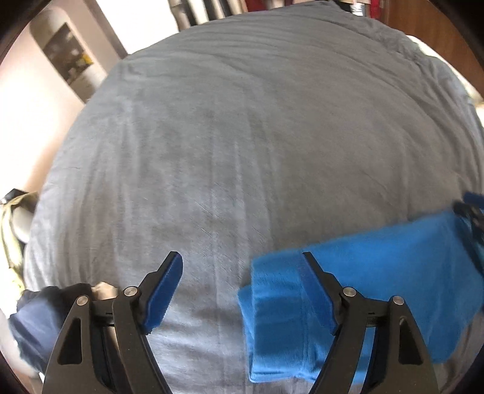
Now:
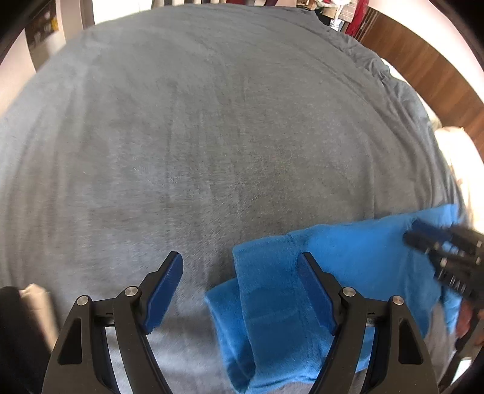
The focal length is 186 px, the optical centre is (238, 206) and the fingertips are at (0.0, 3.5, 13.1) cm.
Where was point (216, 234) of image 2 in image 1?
[249, 243]
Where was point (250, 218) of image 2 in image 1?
[279, 229]
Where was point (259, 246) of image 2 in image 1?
[275, 258]
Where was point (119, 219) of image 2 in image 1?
[175, 233]
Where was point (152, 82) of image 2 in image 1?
[192, 113]
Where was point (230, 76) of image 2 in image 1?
[259, 95]
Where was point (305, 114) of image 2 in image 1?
[333, 121]
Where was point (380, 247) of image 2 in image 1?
[408, 252]
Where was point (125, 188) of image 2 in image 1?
[179, 209]
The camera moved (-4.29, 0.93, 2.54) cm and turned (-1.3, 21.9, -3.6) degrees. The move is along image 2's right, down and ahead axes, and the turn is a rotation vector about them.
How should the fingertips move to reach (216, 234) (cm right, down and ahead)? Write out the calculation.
In image 1: (249, 243)
Lens distortion: small
Corrected for the turn = (249, 243) rotated by (1.3, -21.9, 3.6) degrees = (173, 239)
Shift in x = 173 - 216 = -43 px
Pixels from centre = 173 - 238 = -65 px
Depth = (focal length * move right - pixels from centre * move ahead) / shift = (186 * (-4.29) - (-65) * 2.54) / (-43) = (-797.94 - (-165.1)) / (-43) = -632.84 / (-43) = 14.7 cm
Right of the camera = (x - centre x) * depth / focal length = (216 - 238) * 14.7 / 186 = -1.7 cm
Down from the camera = (y - centre y) * depth / focal length = (234 - 206) * 14.7 / 186 = 2.2 cm
Offset = (right, down, depth) - fingertips = (-1.7, 2.2, 14.7) - (0.0, 3.5, 13.1) = (-1.7, -1.3, 1.6) cm
Between the fingers? no
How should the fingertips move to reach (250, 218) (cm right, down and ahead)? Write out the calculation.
In image 1: (279, 229)
Lens distortion: small
Corrected for the turn = (279, 229) rotated by (1.3, -21.9, 3.6) degrees = (206, 225)
Shift in x = 206 - 250 = -44 px
Pixels from centre = 206 - 238 = -32 px
Depth = (focal length * move right - pixels from centre * move ahead) / shift = (186 * (-4.29) - (-32) * 2.54) / (-44) = (-797.94 - (-81.28)) / (-44) = -716.66 / (-44) = 16.3 cm
Right of the camera = (x - centre x) * depth / focal length = (250 - 238) * 16.3 / 186 = 1.1 cm
Down from the camera = (y - centre y) * depth / focal length = (218 - 206) * 16.3 / 186 = 1.1 cm
Offset = (right, down, depth) - fingertips = (1.1, 1.1, 16.3) - (0.0, 3.5, 13.1) = (1.1, -2.4, 3.2) cm
Between the fingers? no
